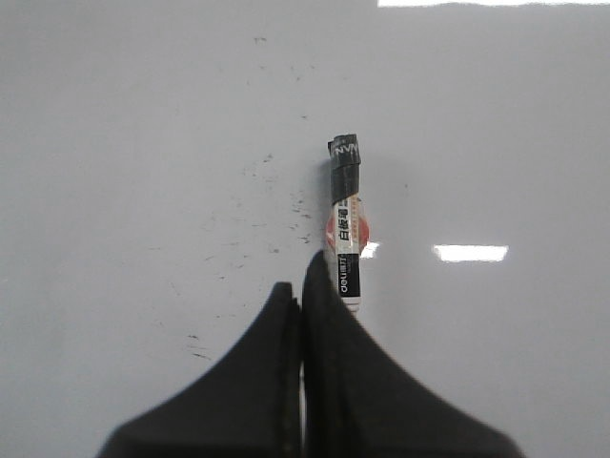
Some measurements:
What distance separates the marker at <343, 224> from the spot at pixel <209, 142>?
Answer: 11.9 centimetres
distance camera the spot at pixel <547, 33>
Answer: 35.2 centimetres
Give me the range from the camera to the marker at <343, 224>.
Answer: 31.1 centimetres
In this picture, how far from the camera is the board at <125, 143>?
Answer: 34.9 centimetres
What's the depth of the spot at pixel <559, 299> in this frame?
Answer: 32.7 centimetres
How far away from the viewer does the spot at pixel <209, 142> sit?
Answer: 34.8 centimetres
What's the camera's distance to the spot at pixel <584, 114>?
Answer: 34.3 centimetres
